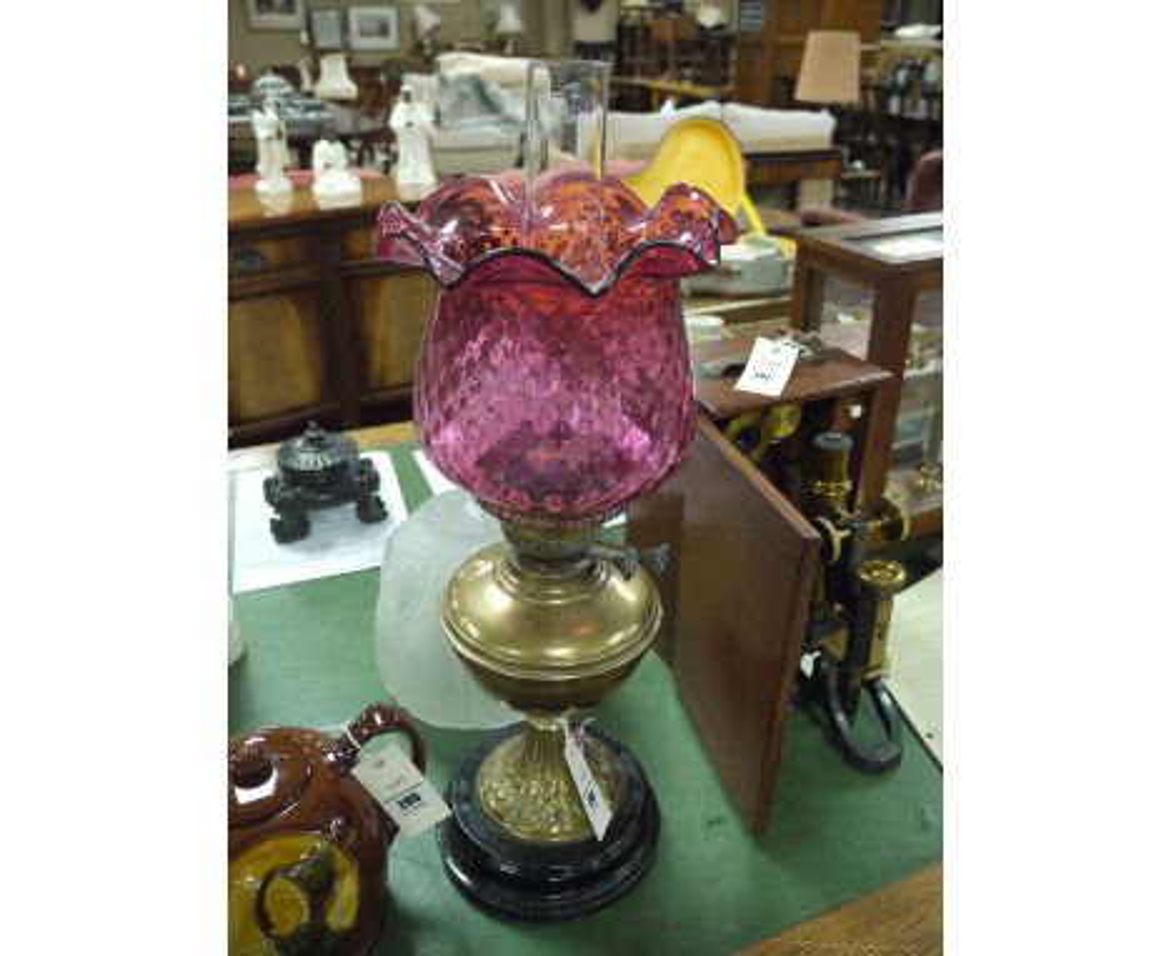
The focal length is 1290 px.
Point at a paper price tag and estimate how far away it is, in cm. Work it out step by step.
Position in the image: (586, 779)
Endpoints: (564, 719), (604, 837)
Apparent size = √((604 - 564)² + (837 - 719)²) = 125 px
Real size ≈ 8.5 cm
Depth = focal length · real size / apparent size = 1290 · 8.5 / 125 = 87.7 cm
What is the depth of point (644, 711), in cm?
103.7
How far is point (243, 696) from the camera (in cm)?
102.9
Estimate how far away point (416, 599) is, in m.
0.973
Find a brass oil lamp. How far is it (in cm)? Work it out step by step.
Position in the image: (556, 469)
Endpoints: (549, 912), (564, 63)
Apparent size = √((564 - 549)² + (912 - 63)²) = 849 px
Real size ≈ 51.3 cm
Depth = focal length · real size / apparent size = 1290 · 51.3 / 849 = 77.9 cm
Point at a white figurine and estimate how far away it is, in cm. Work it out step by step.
Position in the image: (411, 141)
Endpoints: (406, 83), (416, 186)
Apparent size = √((416 - 406)² + (186 - 83)²) = 103 px
Real size ≈ 19.1 cm
Depth = focal length · real size / apparent size = 1290 · 19.1 / 103 = 239.2 cm
